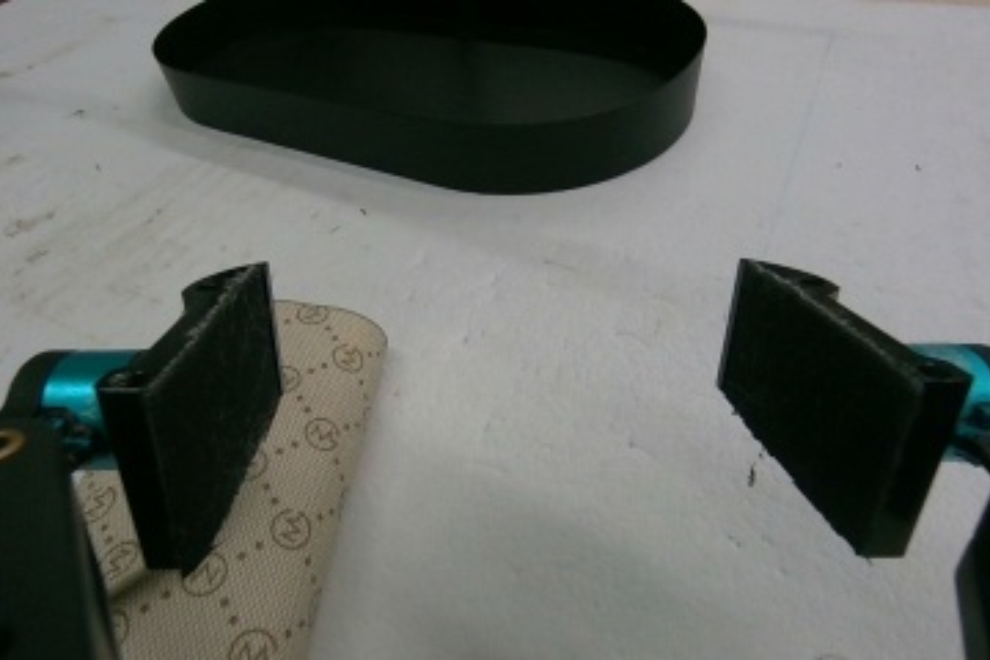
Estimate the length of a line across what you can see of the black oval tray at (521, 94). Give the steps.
Real size ≈ 24.5 cm
Edge pixels: (177, 96), (694, 96)
Size in pixels = 694 - 177 = 517 px
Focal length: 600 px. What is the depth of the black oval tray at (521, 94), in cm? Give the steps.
Distance from the camera = focal length · real size / size in pixels = 600 · 24.5 / 517 = 28.4 cm
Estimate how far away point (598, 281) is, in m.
0.195
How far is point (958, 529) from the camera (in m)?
0.128
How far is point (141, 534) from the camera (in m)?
0.074
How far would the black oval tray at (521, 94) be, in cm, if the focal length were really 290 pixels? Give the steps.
Distance from the camera = focal length · real size / size in pixels = 290 · 24.5 / 517 = 13.7 cm
